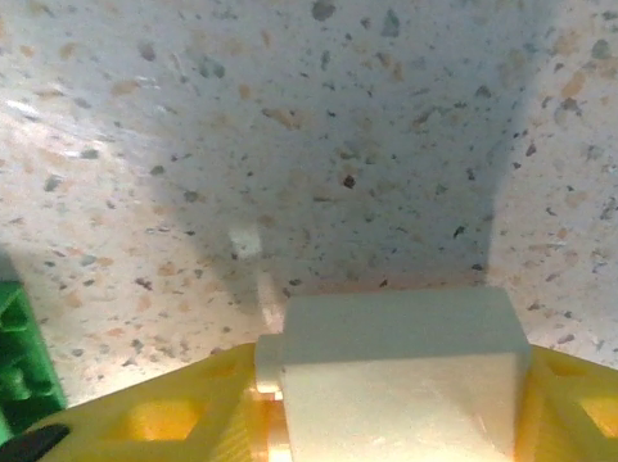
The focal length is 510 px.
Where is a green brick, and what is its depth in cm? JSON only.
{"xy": [3, 366], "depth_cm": 8.2}
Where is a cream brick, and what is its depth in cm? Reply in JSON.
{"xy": [395, 385], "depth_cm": 7.9}
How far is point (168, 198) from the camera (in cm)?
8.1
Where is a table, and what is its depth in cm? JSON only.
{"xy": [356, 64], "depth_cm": 7.5}
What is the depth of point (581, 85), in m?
0.080
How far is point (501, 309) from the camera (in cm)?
8.6
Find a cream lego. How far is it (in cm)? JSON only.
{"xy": [395, 359], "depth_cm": 7.8}
